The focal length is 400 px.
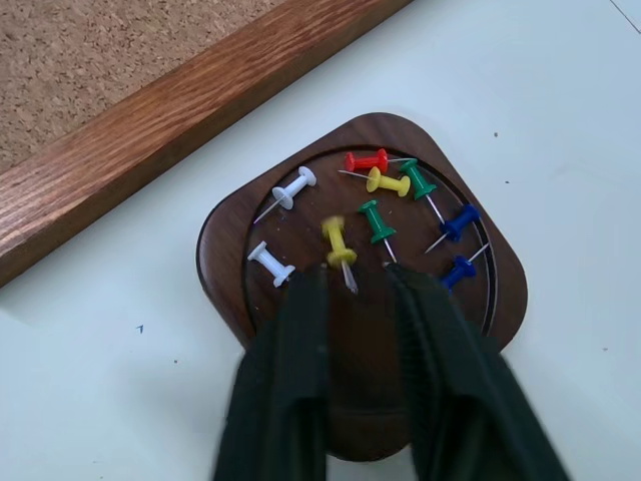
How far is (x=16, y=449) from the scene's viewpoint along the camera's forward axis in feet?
0.345

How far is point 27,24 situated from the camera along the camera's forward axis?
0.385ft

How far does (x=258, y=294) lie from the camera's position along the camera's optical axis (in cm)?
11.8

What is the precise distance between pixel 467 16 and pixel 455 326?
15.7 centimetres

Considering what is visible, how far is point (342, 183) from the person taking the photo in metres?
0.134

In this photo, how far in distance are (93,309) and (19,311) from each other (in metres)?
0.020

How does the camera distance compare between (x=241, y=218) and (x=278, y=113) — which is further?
(x=278, y=113)

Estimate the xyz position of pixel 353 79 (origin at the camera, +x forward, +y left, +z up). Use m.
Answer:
(0.153, -0.015, 0.064)

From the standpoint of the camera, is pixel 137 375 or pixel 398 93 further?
pixel 398 93

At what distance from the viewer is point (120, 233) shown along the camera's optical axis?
122 millimetres

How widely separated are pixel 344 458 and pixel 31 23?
155mm

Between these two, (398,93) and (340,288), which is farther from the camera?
(398,93)

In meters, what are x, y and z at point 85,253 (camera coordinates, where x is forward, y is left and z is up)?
(0.118, 0.070, -0.003)

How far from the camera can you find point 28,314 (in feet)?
0.368

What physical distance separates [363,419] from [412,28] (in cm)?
15.1

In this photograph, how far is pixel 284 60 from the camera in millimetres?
134

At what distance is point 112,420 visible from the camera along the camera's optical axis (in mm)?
111

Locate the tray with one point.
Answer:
(240,257)
